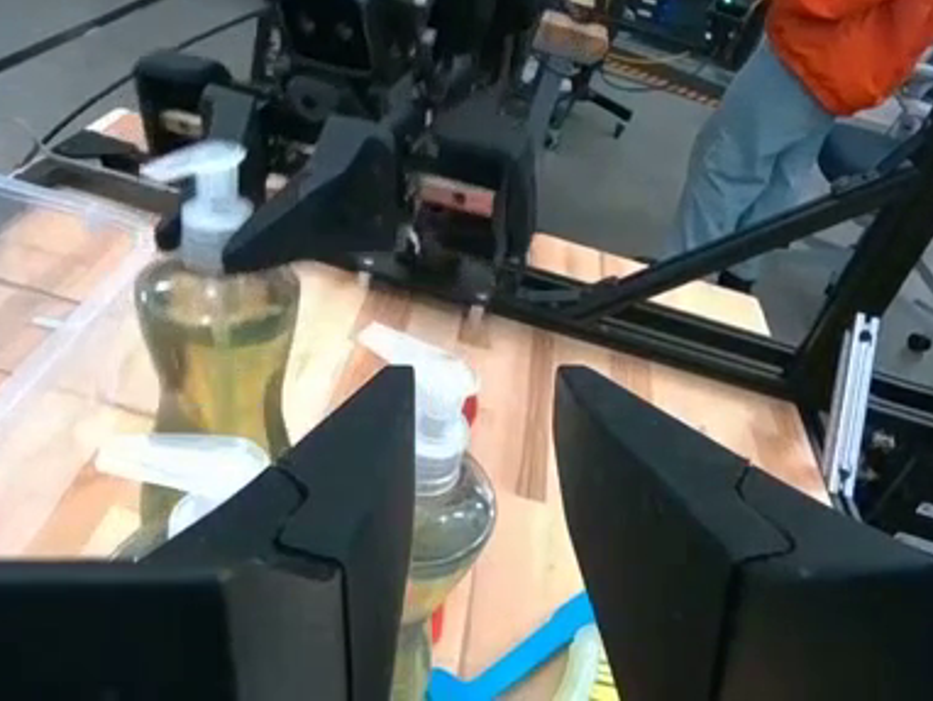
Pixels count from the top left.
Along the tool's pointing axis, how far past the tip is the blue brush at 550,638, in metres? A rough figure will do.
Close to 0.26 metres.
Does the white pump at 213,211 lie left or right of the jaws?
left
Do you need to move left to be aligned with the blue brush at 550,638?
No
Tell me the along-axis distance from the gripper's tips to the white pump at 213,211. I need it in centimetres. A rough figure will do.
Something like 15 centimetres.
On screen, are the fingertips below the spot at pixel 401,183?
Yes.
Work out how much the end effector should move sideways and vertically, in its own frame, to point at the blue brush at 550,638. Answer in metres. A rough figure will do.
It's 0.07 metres to the right and 0.30 metres down in the gripper's frame.
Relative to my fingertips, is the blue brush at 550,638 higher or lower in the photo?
The blue brush at 550,638 is lower in the photo.
